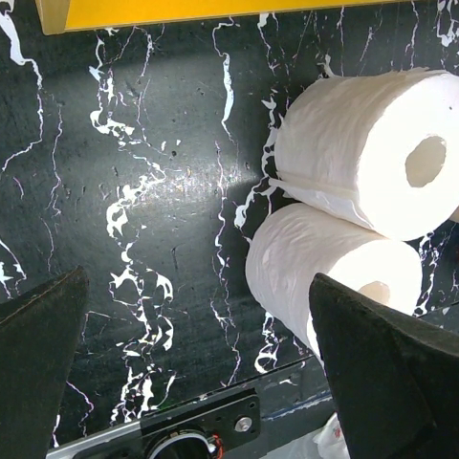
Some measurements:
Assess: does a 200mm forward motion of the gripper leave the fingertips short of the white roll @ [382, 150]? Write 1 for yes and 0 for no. 0
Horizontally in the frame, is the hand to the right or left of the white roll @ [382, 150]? left
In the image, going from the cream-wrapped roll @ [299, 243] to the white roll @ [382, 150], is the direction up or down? up
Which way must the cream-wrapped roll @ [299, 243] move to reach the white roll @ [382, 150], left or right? right
